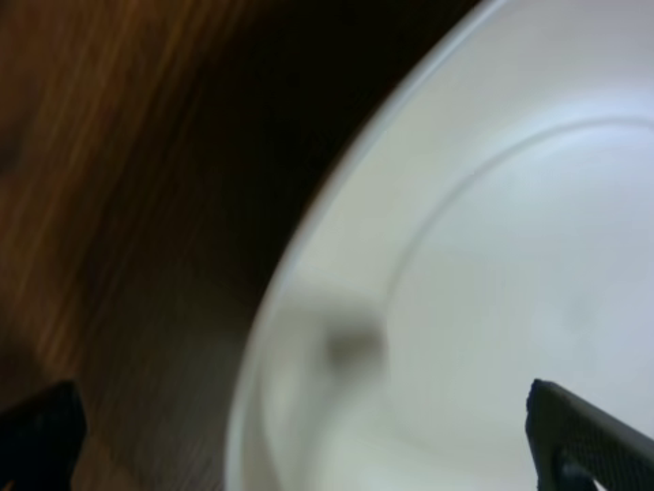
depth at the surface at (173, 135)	4 inches.
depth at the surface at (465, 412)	6 inches.
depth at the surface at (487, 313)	5 inches.
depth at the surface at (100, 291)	4 inches.
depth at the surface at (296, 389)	5 inches.
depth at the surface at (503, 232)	5 inches.
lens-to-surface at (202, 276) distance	4 inches.
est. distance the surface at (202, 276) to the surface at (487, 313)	3 inches.
